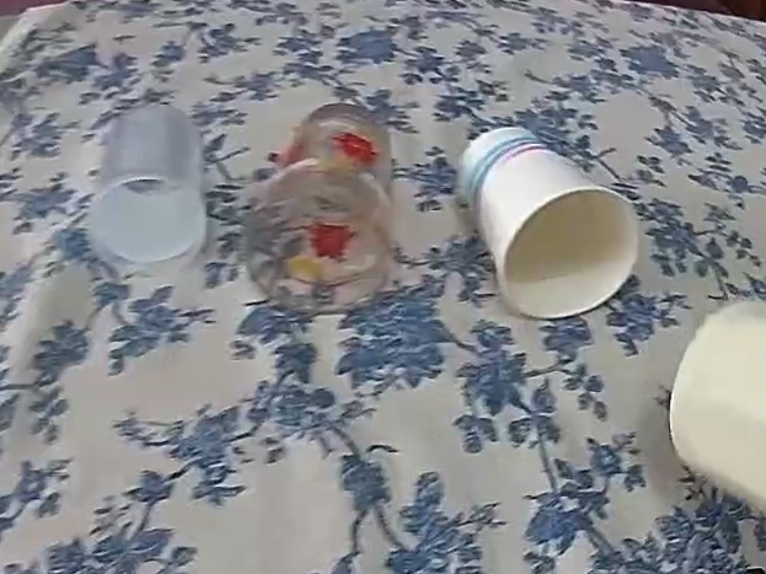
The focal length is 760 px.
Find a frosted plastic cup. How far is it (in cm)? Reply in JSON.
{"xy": [150, 219], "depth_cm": 35.1}
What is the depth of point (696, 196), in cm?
44.0
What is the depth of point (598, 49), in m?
0.58
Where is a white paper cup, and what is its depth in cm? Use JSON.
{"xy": [560, 236], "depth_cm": 33.3}
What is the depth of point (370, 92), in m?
0.50
